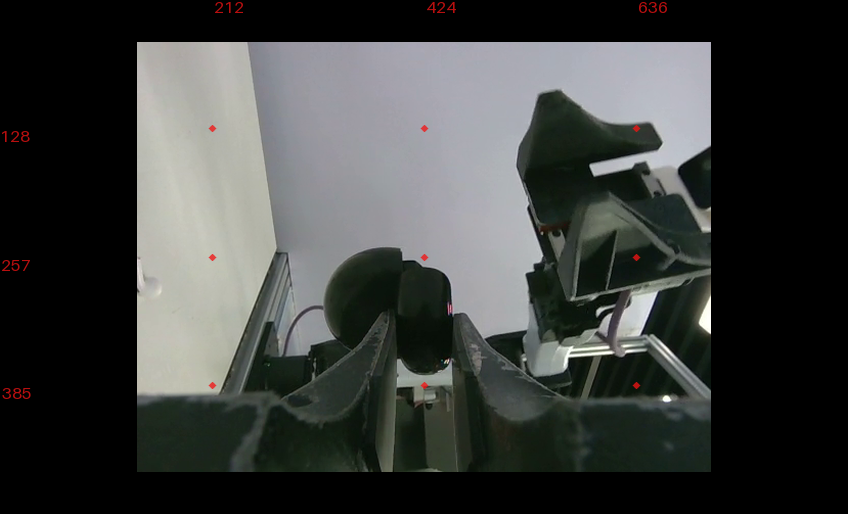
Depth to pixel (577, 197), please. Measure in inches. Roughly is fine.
Approx. 11 in

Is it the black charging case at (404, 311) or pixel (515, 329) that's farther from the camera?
Pixel (515, 329)

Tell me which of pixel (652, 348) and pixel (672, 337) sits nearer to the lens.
Pixel (652, 348)

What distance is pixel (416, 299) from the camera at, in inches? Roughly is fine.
Approx. 5 in

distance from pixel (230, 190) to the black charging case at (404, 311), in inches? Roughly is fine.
Approx. 17 in

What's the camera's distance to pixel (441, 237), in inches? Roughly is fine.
Approx. 33 in

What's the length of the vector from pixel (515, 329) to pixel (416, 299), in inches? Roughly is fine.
Approx. 36 in

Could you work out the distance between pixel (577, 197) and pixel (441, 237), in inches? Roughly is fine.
Approx. 23 in

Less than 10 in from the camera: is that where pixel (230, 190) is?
No

